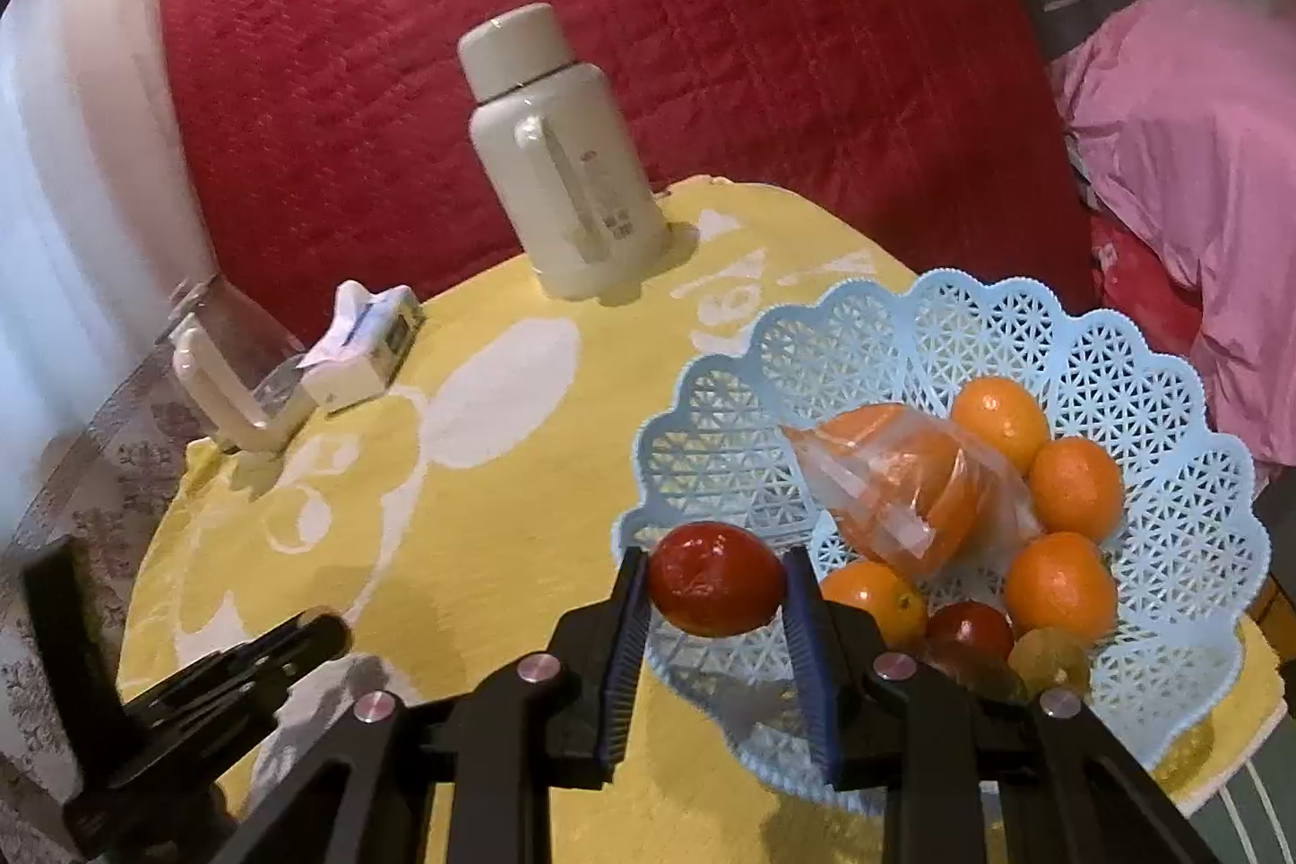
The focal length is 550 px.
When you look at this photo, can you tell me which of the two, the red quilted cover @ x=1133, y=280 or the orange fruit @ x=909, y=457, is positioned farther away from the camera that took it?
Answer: The red quilted cover
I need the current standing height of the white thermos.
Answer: Approx. 8.8 in
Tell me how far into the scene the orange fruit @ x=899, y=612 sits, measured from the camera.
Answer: Approx. 5.5 in
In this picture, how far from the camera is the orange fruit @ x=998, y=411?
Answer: Approx. 7.4 in
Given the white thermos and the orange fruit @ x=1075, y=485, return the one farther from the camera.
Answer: The white thermos
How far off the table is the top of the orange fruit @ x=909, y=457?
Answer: Approx. 2.4 in
